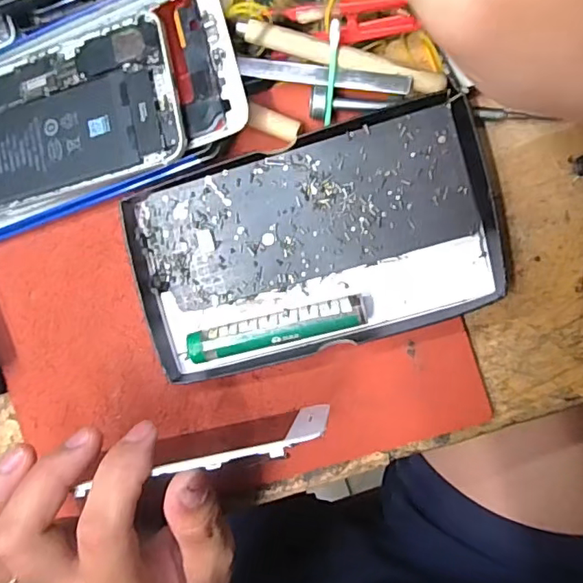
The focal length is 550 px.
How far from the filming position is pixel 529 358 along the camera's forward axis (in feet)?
0.955

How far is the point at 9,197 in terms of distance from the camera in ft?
0.960

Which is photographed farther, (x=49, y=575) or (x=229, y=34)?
(x=229, y=34)

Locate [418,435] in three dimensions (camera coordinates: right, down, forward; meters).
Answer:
(0.069, 0.078, 0.297)

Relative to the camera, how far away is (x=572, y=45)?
0.123 meters

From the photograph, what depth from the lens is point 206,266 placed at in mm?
287

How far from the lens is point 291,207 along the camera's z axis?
0.278 metres

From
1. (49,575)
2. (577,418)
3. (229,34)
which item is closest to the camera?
(49,575)

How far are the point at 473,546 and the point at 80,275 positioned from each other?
13.75 inches

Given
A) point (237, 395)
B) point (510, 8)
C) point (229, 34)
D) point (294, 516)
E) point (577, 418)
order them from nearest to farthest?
point (510, 8) < point (229, 34) < point (237, 395) < point (577, 418) < point (294, 516)

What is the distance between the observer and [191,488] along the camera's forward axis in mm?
223

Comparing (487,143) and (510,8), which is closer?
(510,8)

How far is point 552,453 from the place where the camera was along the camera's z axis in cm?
37.0

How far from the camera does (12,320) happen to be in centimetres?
31.0

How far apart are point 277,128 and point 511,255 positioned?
0.141 metres

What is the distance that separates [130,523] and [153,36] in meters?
0.224

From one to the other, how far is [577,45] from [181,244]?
0.679 feet

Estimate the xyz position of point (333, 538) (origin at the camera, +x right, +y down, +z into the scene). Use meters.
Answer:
(0.037, 0.217, 0.483)

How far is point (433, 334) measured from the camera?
0.289 metres

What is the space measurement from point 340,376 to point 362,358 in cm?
1.6

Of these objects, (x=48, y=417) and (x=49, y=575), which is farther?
(x=48, y=417)

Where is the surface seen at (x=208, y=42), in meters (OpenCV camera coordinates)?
(-0.041, -0.122, 0.266)

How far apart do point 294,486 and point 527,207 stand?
0.643ft
